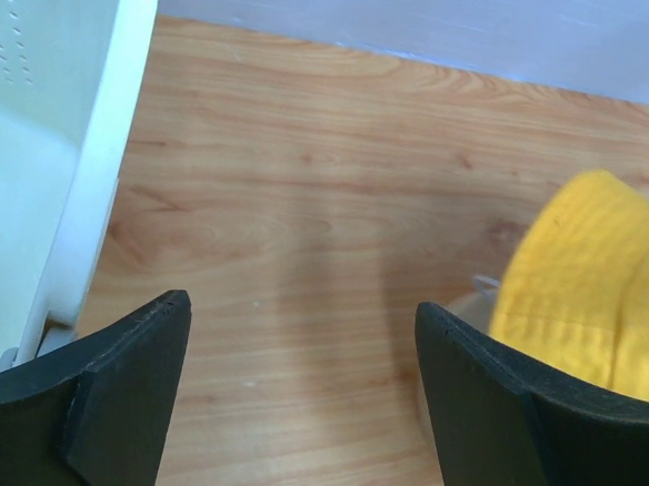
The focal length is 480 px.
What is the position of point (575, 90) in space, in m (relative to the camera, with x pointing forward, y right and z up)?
(0.503, 0.257, 0.157)

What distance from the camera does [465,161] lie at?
1.386 ft

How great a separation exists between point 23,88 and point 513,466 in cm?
27.6

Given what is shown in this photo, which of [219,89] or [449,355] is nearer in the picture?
[449,355]

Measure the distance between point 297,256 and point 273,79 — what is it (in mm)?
134

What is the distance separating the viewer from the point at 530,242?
0.23 meters

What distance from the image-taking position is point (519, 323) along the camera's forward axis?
209 millimetres

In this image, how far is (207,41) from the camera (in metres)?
0.34

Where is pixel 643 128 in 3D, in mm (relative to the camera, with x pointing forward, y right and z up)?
(541, 352, 127)

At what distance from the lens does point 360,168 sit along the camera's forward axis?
37.5 centimetres

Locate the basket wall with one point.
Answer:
(103, 144)

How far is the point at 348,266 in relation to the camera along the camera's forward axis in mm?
355

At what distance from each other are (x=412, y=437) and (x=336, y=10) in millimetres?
315

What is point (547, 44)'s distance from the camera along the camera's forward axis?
0.41 m

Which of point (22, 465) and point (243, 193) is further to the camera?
point (243, 193)

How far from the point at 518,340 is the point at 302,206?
185 mm

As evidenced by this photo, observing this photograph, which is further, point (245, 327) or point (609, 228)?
point (245, 327)

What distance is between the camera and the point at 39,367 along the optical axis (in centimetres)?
8.3
